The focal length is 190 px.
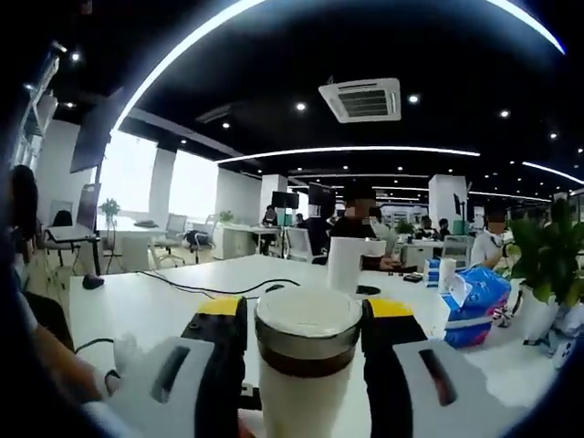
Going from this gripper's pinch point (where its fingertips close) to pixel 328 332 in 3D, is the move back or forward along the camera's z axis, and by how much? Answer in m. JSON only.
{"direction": "back", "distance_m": 0.054}

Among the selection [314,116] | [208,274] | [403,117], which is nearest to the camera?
[208,274]

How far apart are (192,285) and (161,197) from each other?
4718 mm

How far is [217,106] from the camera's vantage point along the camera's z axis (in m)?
2.98

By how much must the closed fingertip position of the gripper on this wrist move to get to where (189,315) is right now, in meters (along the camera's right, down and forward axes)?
(-0.299, 0.208, 0.250)

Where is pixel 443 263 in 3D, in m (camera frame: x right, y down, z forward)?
(0.586, 0.211, 0.616)

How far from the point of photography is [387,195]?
17.953ft

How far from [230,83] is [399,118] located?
2.68 meters

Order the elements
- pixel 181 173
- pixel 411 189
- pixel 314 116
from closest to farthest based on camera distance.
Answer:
pixel 314 116
pixel 181 173
pixel 411 189

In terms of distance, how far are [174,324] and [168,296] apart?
0.17m

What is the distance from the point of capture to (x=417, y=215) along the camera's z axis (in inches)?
202.02

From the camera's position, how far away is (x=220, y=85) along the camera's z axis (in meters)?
2.38

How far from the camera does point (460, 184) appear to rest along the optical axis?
426.6 centimetres

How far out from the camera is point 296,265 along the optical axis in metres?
1.11

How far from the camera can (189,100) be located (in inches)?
105.53

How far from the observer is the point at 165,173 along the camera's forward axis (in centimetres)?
406.6

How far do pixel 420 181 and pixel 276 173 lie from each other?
4.69 metres

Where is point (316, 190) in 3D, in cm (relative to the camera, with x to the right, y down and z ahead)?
(25.8, -40.1, 346.8)

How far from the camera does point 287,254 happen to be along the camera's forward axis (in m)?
2.77

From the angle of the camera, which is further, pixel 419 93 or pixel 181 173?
pixel 181 173

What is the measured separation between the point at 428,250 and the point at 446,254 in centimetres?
33.8

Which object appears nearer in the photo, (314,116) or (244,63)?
(244,63)

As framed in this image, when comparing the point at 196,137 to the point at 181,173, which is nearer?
the point at 196,137

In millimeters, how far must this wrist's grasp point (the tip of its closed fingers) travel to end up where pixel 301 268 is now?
949

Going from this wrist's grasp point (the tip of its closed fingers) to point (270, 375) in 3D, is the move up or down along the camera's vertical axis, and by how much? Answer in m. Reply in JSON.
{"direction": "down", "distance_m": 0.038}

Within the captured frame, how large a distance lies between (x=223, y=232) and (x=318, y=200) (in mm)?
2058

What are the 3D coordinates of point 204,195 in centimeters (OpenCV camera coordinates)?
(-293.3, -50.3, 528.5)
